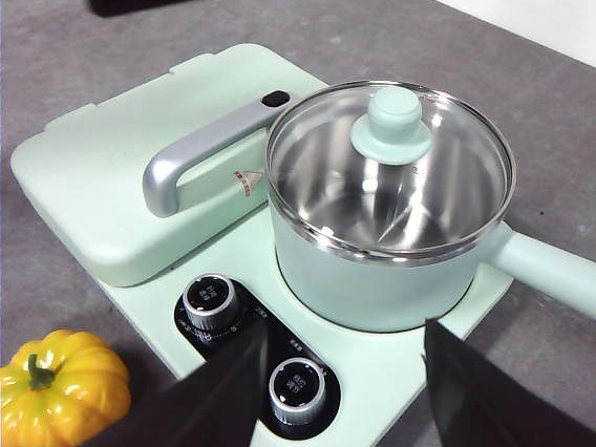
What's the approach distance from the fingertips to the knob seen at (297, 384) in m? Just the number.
0.122

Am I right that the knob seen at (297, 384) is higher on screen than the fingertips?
no

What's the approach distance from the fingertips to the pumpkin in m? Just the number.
0.135

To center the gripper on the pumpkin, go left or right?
left

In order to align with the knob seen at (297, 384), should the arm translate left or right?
left

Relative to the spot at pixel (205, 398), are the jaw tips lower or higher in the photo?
higher

